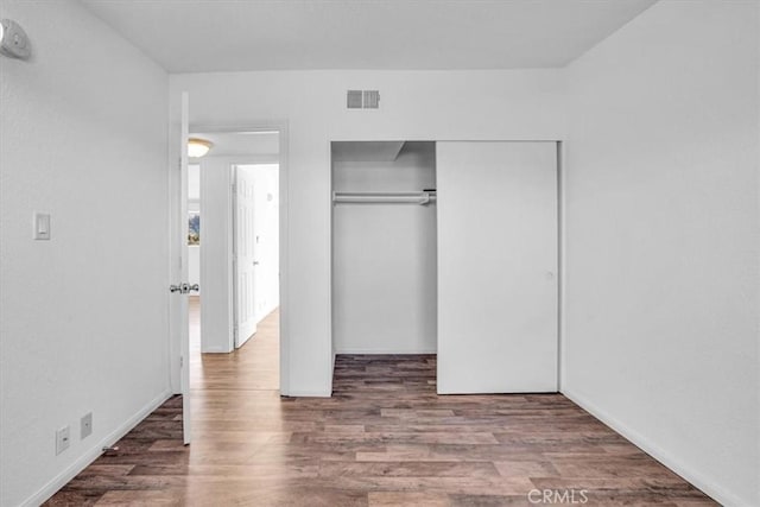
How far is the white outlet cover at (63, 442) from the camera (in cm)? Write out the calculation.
Edge pixels: (62, 428), (62, 452)
True span ≈ 12.2 cm
Span in the image = 452 - 428 = 24 px
Focal length ≈ 430 px
Depth = focal length · true span / span in the image = 430 · 12.2 / 24 = 218.6 cm
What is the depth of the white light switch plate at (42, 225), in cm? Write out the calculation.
Edge pixels: (42, 213), (42, 240)
True span ≈ 13.0 cm
Span in the image = 240 - 213 = 27 px
Depth = focal length · true span / span in the image = 430 · 13.0 / 27 = 207.0 cm
